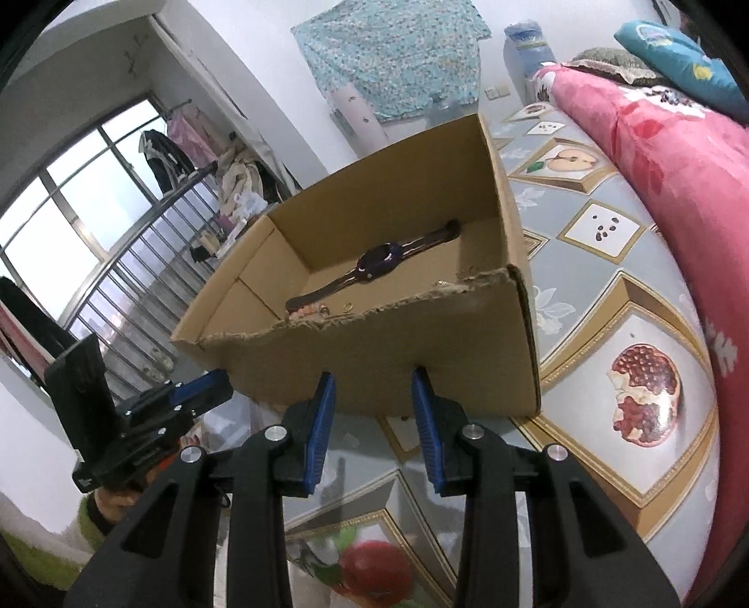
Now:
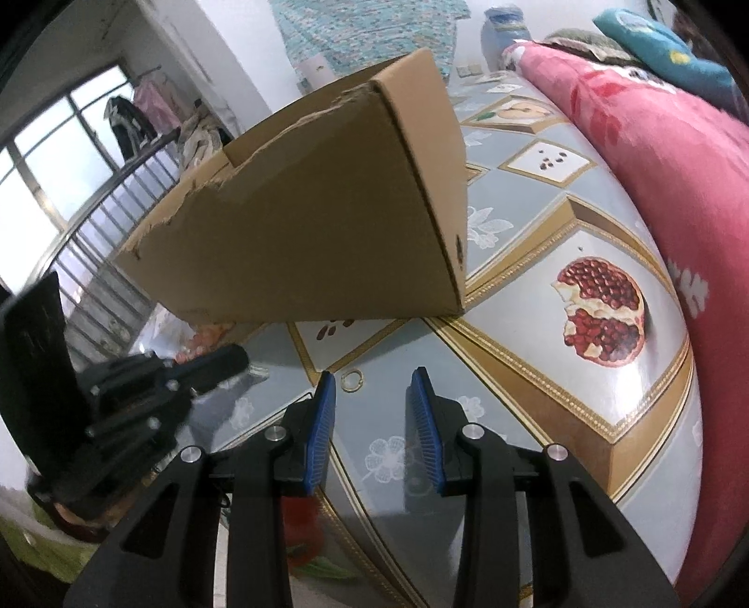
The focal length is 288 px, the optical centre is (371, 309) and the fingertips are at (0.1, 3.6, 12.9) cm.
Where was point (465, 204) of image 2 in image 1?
[532, 286]
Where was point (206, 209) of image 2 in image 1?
[299, 339]
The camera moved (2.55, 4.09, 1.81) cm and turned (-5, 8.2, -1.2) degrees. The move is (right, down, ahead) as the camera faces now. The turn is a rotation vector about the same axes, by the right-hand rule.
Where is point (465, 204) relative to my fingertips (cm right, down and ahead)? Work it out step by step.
Match in image 1: (532, 286)
Lens distortion: too large to triangulate
Estimated depth ≈ 17.8 cm
Right of the camera ≈ 6.3 cm
Down from the camera ≈ -7.1 cm
From the fingertips = (right, down, depth) − fingertips = (6.3, -7.1, 17.8) − (0.1, 3.6, 12.9) = (6.2, -10.7, 4.9) cm
Between the fingers? no
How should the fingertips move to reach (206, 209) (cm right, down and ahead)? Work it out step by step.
Match in image 1: (299, 339)
Lens distortion: too large to triangulate
Estimated depth ≈ 11.2 cm
Right of the camera ≈ -7.7 cm
Down from the camera ≈ -4.6 cm
From the fingertips = (right, down, depth) − fingertips = (-7.7, -4.6, 11.2) − (0.1, 3.6, 12.9) = (-7.8, -8.2, -1.7) cm
Between the fingers? no
